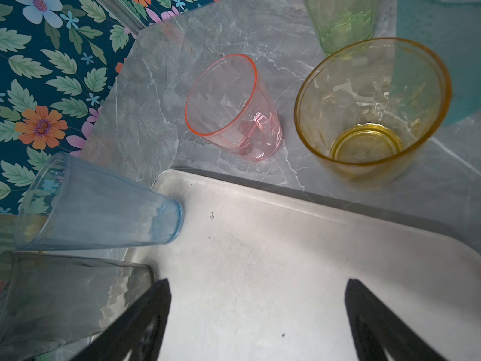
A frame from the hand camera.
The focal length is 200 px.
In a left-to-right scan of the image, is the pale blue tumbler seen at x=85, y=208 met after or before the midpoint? before
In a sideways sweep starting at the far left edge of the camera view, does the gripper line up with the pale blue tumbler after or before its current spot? before
